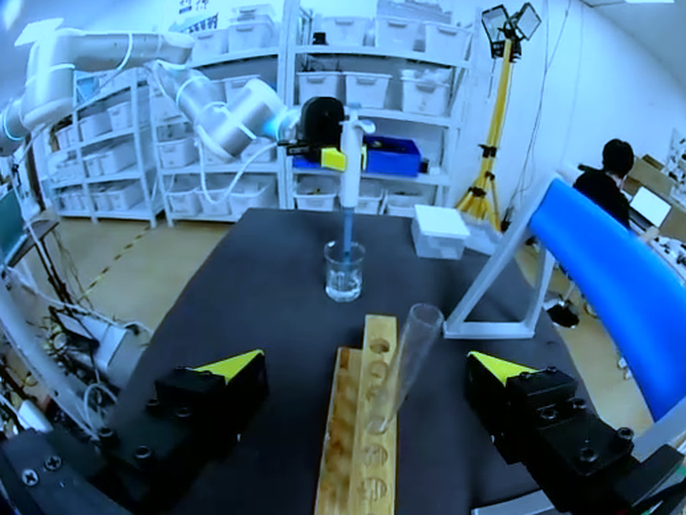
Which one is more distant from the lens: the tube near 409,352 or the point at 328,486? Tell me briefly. the point at 328,486
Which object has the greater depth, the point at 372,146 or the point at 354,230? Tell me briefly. The point at 372,146 is farther.
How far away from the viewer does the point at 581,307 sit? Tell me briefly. Around 1.468 m.
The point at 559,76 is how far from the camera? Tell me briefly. About 1.534 m from the camera.
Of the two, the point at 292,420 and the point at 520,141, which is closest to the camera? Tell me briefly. Should be the point at 292,420.
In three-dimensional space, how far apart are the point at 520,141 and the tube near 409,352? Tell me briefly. Close to 2.576 m.
